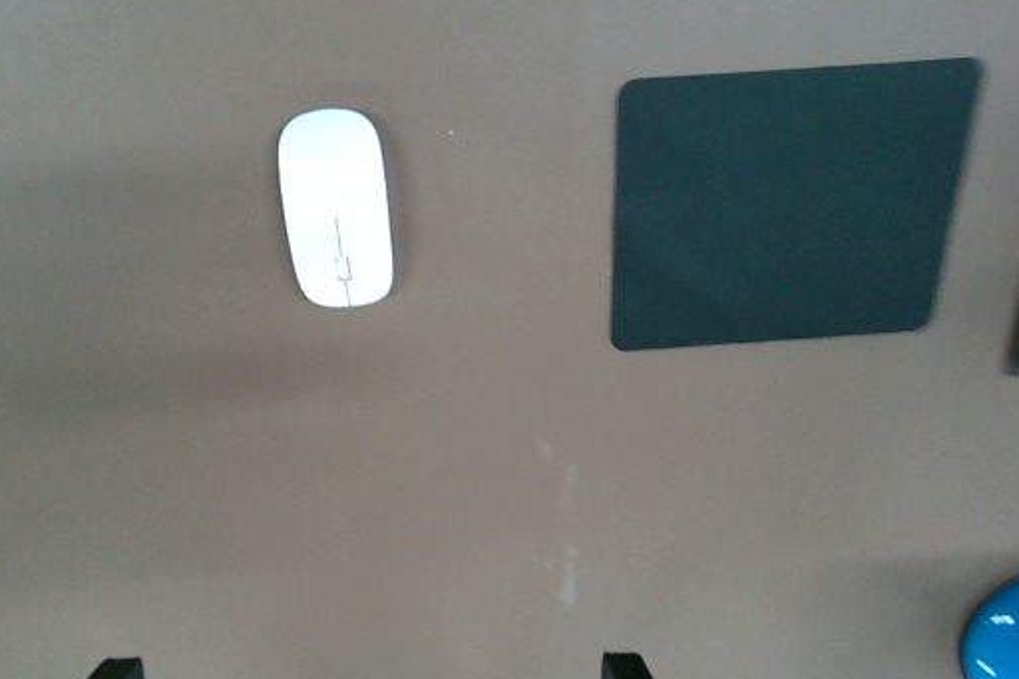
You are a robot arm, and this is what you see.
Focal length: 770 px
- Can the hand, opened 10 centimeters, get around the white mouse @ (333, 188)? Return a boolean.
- true
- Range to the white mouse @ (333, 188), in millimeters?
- 431 millimeters, roughly.
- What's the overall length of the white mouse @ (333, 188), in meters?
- Roughly 0.110 meters at its longest.
